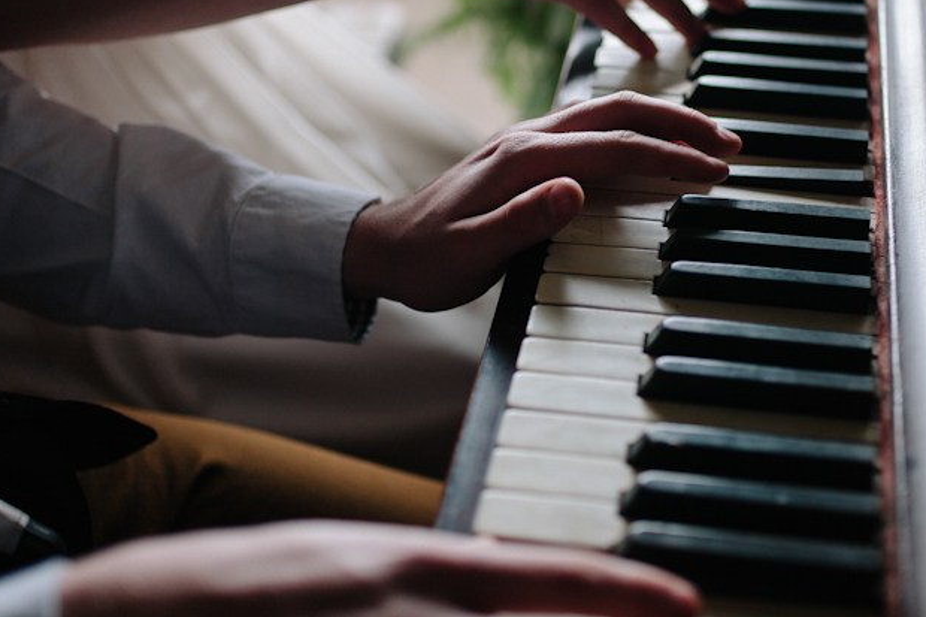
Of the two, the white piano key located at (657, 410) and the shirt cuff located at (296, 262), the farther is the shirt cuff.
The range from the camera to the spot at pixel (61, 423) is 24.3 inches.
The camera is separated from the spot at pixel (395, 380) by 31.3 inches.
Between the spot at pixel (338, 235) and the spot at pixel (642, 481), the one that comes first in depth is the spot at pixel (642, 481).
